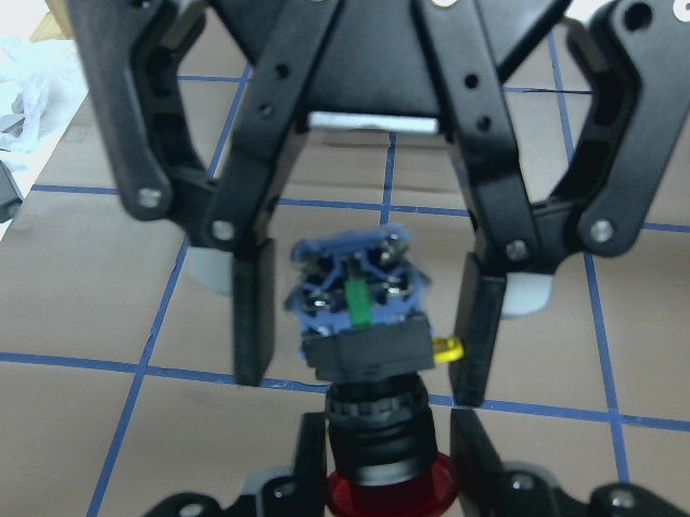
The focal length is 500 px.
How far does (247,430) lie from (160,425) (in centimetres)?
8.8

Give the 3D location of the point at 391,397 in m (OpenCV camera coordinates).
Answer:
(0.012, 0.036, 0.131)

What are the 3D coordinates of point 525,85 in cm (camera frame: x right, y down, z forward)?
(26.6, -25.6, 74.2)

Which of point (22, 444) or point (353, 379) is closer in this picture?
point (353, 379)

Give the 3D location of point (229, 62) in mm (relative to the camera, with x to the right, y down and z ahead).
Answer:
(-182, -309, 795)

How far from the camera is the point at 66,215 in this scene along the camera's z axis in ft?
2.12

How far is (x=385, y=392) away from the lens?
131mm

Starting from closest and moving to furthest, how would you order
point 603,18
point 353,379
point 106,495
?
point 603,18 < point 353,379 < point 106,495

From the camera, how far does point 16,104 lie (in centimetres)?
79.9

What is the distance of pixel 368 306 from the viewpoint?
126 mm

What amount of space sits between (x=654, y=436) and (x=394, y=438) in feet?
1.49

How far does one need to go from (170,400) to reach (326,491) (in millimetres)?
420

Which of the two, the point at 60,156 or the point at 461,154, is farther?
the point at 60,156

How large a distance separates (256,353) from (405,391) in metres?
0.04

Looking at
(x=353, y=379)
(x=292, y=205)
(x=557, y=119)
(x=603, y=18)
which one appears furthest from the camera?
(x=557, y=119)

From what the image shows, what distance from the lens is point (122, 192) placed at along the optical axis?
0.409 ft

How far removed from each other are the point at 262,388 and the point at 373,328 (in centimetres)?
40.9

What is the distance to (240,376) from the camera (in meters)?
0.15

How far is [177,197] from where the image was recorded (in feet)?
0.41

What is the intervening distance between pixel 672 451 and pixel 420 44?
19.86 inches

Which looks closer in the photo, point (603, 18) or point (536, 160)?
point (603, 18)

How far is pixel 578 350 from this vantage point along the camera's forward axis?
1.697 feet

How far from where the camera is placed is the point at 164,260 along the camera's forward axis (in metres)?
0.60
